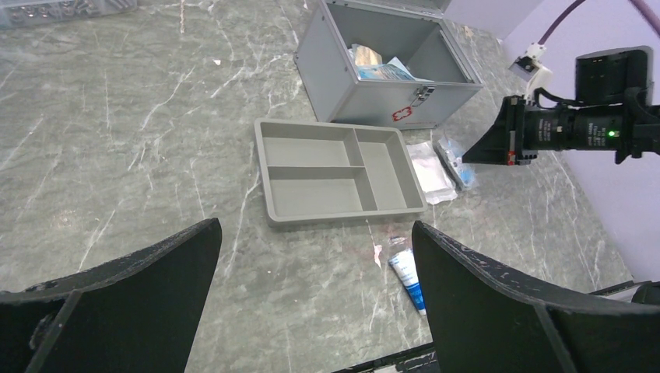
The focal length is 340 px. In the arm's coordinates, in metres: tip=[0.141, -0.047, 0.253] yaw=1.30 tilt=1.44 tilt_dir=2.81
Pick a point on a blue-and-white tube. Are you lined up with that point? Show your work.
Blue-and-white tube: pixel (401, 262)
Spot straight below the gripper: (221, 317)
Offset right in the image ≈ 0.209 m
Offset up in the image ≈ 0.081 m
Image right, in the arm's axes = (cos(yaw), sin(yaw)) = (cos(1.30), sin(1.30)) = (0.267, 0.964)
Image up, in the arm's axes = (-sin(yaw), cos(yaw)) = (-0.964, 0.267)
Move = offset right · image right + offset up · image up = 0.209 · (0.267, 0.964) + 0.081 · (-0.964, 0.267) = (-0.022, 0.223) m
Target = tip + move = (0.141, -0.047) + (-0.022, 0.223) = (0.119, 0.176) m
Length of the move = √((-0.022)² + 0.223²) = 0.224 m
Lined up (within 0.02 m)? 0.224 ≥ 0.02, so no
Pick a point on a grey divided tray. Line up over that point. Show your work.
Grey divided tray: pixel (338, 171)
Spot straight below the gripper: (221, 317)
Offset right in the image ≈ 0.122 m
Offset up in the image ≈ 0.203 m
Image right, in the arm's axes = (cos(yaw), sin(yaw)) = (cos(1.30), sin(1.30)) = (0.267, 0.964)
Image up, in the arm's axes = (-sin(yaw), cos(yaw)) = (-0.964, 0.267)
Move = offset right · image right + offset up · image up = 0.122 · (0.267, 0.964) + 0.203 · (-0.964, 0.267) = (-0.163, 0.172) m
Target = tip + move = (0.141, -0.047) + (-0.163, 0.172) = (-0.022, 0.125) m
Length of the move = √((-0.163)² + 0.172²) = 0.237 m
Already lined up (within 0.02 m)? 0.237 ≥ 0.02, so no
